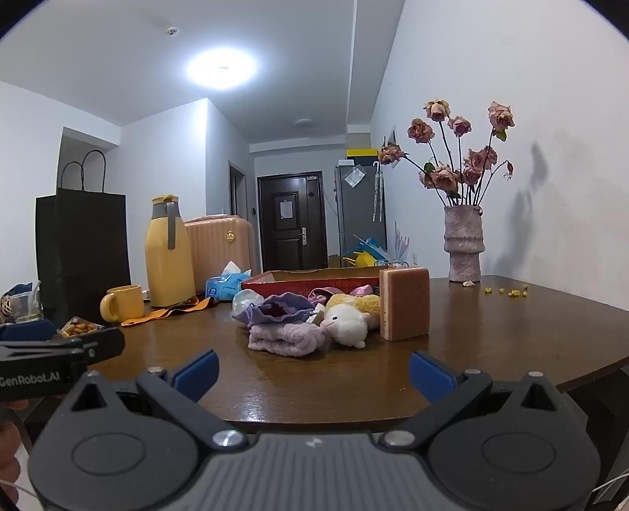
Input: Tell me the distance from the viewpoint to pixel <226, 138>. Spell it out.
Output: Three hundred fifty-five centimetres.
Input: Less than 1000 centimetres between the lens and pixel <300, 167>? Reply YES or NO.
Output: YES.
Input: depth from camera for pixel <406, 400>
Spell it out.
Output: Twenty-four centimetres.
